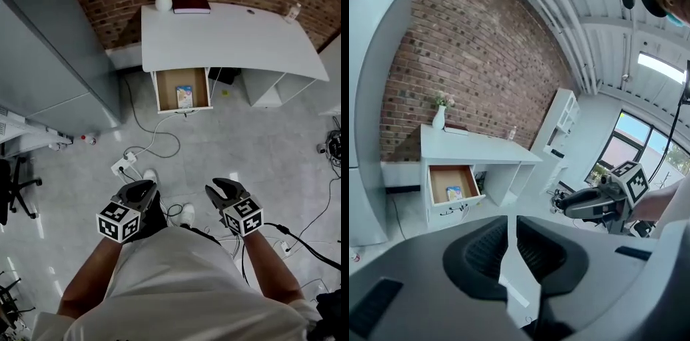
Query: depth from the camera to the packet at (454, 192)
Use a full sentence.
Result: The distance between the lens and the packet at (454, 192) is 2.3 ft.
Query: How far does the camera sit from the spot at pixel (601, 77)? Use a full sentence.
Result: From where the picture was taken, the spot at pixel (601, 77) is about 6.2 ft away.
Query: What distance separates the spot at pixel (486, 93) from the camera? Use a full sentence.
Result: In camera coordinates, the spot at pixel (486, 93) has a depth of 3.4 ft.
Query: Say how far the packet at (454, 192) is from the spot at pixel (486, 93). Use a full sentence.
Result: From the packet at (454, 192) to the spot at pixel (486, 93) it is 3.5 ft.
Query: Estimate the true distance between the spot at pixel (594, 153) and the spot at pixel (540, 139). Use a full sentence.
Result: As the crow flies, the spot at pixel (594, 153) to the spot at pixel (540, 139) is 5.4 ft.
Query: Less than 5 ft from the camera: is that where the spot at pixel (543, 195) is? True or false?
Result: False.
